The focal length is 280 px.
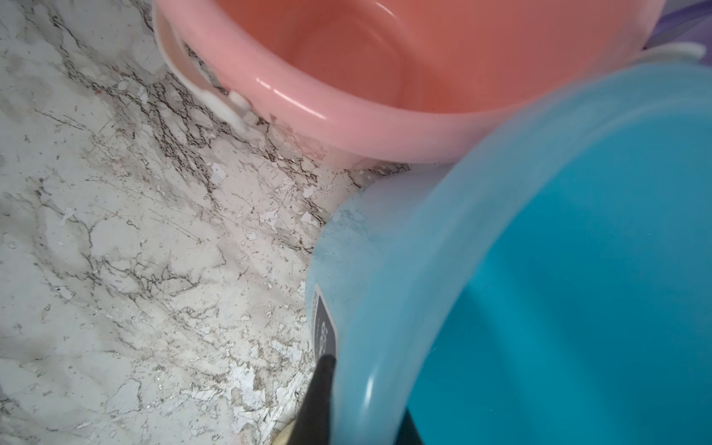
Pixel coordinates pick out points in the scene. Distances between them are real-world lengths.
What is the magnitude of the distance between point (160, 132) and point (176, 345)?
17.4 centimetres

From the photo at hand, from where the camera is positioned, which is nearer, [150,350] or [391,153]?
[391,153]

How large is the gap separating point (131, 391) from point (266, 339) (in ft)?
0.378

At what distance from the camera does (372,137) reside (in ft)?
0.290

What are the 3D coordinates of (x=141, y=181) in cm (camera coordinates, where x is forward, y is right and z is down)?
(23.6, -18.6, -3.4)

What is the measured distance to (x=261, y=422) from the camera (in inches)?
10.07

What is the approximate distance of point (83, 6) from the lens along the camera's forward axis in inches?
8.91

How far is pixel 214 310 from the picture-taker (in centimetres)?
24.8

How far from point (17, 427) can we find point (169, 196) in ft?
0.666

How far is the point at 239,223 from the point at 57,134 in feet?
0.532

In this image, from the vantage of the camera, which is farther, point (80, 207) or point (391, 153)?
point (80, 207)

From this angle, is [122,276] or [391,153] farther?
[122,276]

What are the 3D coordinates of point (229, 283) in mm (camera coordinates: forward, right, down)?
(251, -113, 51)

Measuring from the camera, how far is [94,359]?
0.229 meters

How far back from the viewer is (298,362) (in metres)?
0.262

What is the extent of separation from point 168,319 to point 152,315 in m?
0.014

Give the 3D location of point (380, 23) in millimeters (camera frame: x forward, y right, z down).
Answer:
(240, 20, -160)

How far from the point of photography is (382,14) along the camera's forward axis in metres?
0.237

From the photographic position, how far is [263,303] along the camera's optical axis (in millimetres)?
256

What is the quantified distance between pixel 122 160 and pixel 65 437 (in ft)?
0.704

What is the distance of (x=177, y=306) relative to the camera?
0.242 m
